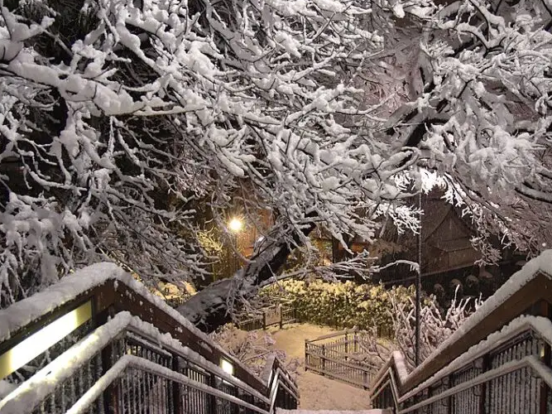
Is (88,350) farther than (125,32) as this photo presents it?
No

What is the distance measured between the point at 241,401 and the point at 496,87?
568 cm

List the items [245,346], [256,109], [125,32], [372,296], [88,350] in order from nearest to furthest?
1. [88,350]
2. [125,32]
3. [256,109]
4. [245,346]
5. [372,296]

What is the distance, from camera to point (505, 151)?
18.7ft

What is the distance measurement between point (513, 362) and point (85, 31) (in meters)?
4.73

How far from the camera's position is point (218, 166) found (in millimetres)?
6096

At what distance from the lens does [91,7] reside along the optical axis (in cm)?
524

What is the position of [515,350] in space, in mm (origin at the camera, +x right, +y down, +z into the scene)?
(1424, 854, 3051)

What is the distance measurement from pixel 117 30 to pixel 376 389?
11.6 meters

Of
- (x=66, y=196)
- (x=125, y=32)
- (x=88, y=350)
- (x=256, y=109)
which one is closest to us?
(x=88, y=350)

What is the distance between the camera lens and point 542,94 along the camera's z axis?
239 inches

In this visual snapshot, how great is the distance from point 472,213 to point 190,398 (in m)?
7.05

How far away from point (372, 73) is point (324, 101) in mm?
4449

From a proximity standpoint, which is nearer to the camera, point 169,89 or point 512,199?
point 169,89

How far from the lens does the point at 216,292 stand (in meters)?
8.77

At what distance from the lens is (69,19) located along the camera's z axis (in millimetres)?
5533

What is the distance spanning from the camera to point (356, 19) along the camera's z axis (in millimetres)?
7132

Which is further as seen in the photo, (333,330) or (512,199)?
(333,330)

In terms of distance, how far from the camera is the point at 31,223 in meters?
4.57

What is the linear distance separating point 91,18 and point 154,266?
3.32 meters

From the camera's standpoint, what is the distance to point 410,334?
17.1m

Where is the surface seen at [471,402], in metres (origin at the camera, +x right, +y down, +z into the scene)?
(1.56, 1.56, 4.14)

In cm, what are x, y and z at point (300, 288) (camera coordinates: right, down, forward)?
(111, 365, 2372)
